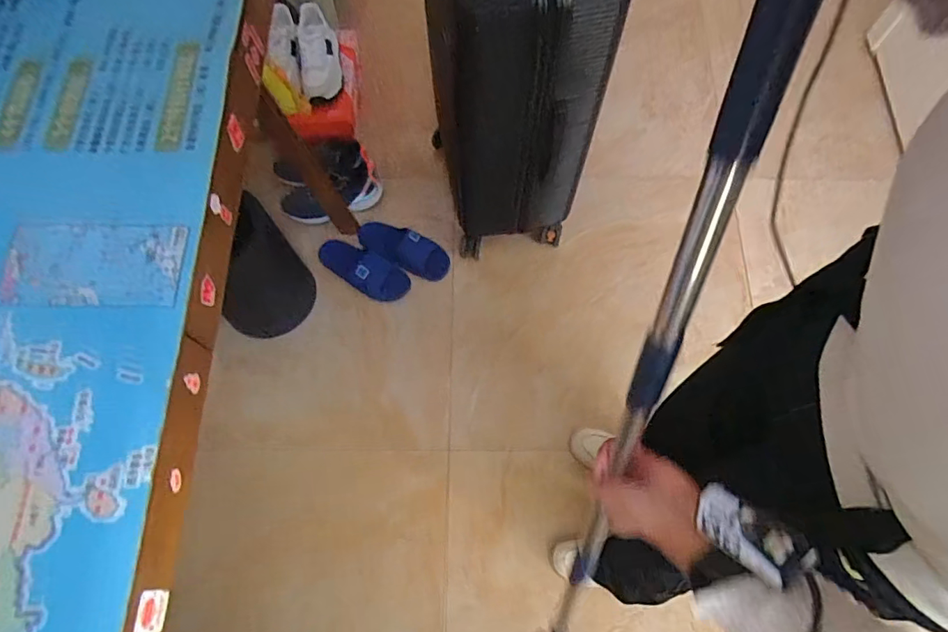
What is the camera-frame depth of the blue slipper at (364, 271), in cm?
137.0
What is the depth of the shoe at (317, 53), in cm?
131.2
